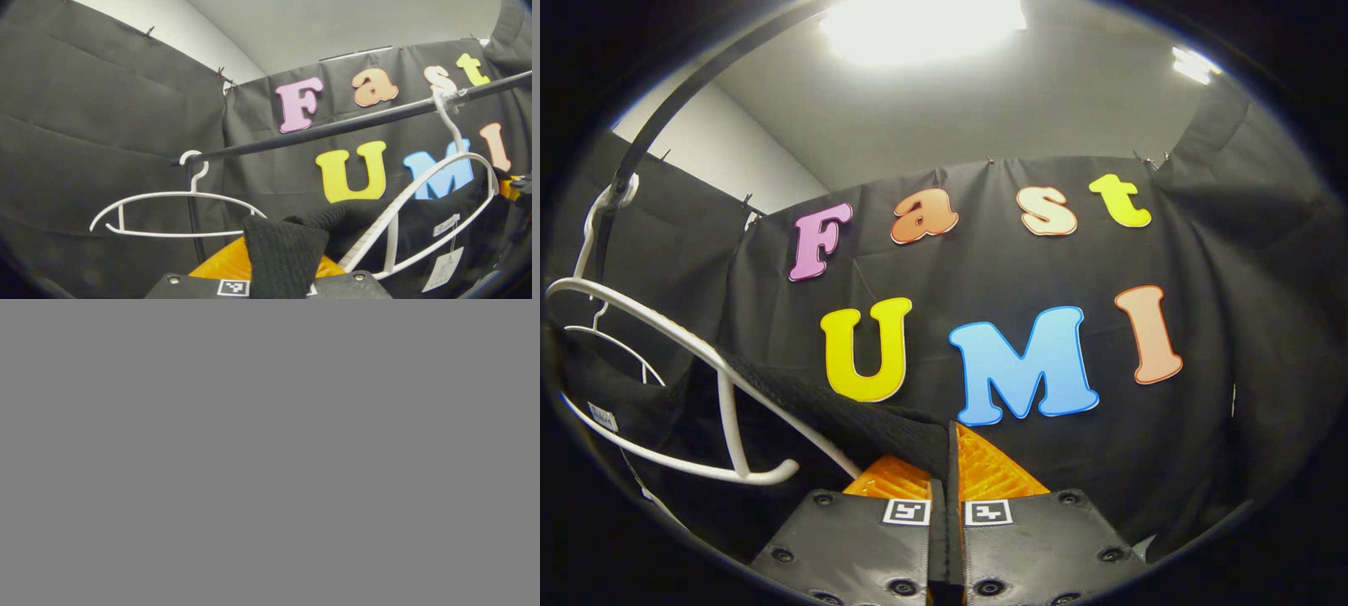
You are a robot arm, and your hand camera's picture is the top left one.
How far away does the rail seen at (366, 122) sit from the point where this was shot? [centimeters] That's 24.1cm.
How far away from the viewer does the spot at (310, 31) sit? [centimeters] Roughly 211.0cm from the viewpoint.
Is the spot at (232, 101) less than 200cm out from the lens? Yes.
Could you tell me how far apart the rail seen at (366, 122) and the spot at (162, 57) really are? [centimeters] Best guess: 125.2cm.
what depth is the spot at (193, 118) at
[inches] It's 44.6in away.
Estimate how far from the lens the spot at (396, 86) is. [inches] Approximately 34.6in.
